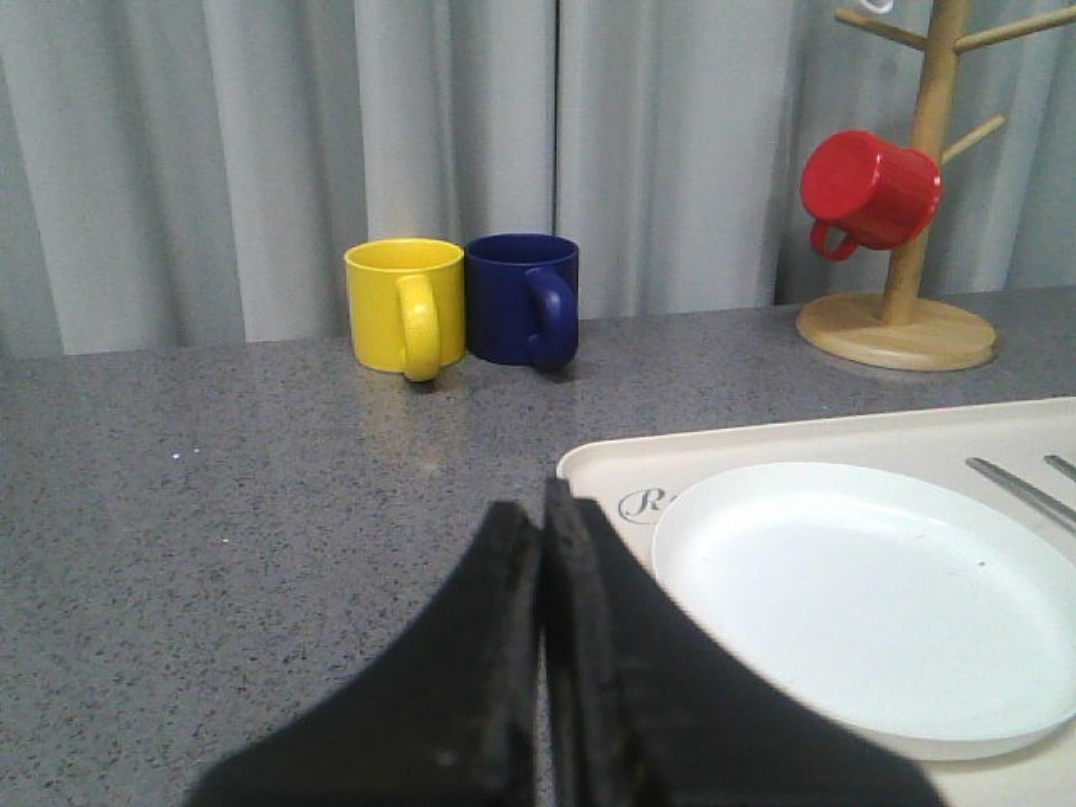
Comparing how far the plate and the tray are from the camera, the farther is the tray.
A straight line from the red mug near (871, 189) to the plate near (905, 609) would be 29.7 cm long.
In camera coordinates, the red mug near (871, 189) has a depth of 55.2 cm.
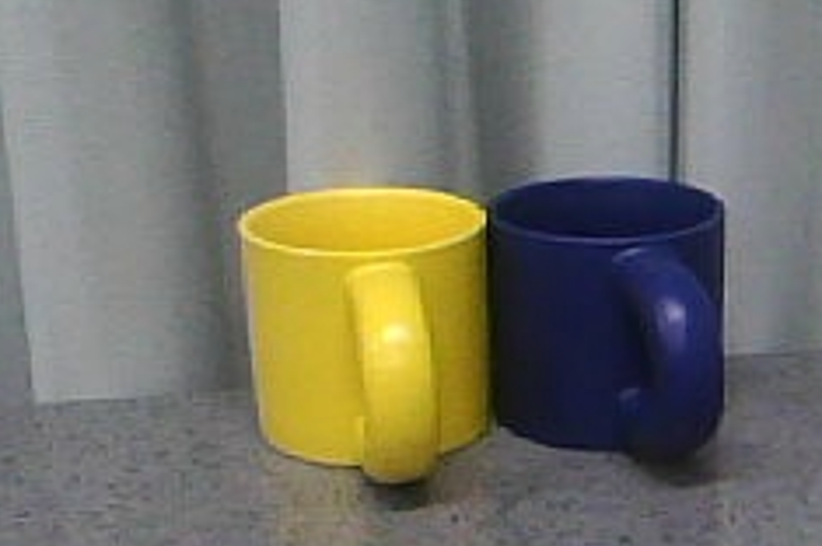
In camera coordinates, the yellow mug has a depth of 57.9 cm.
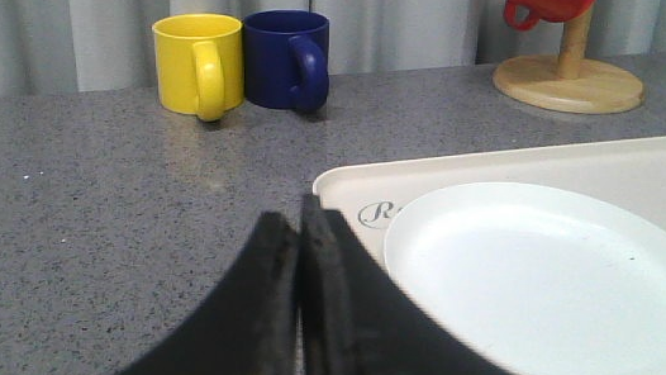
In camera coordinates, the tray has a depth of 49.4 cm.
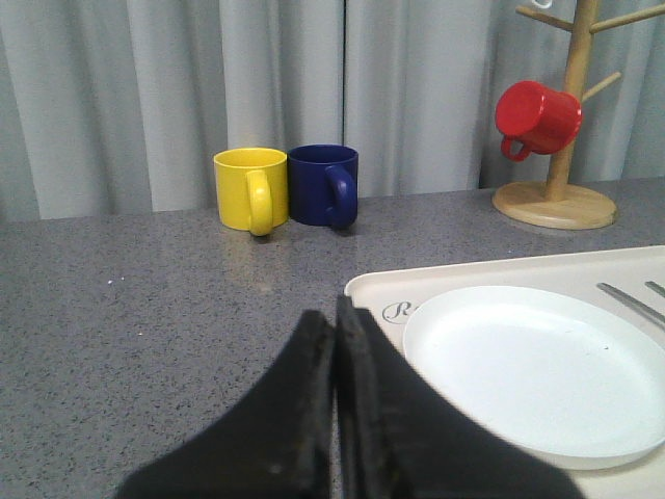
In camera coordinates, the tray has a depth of 47.5 cm.
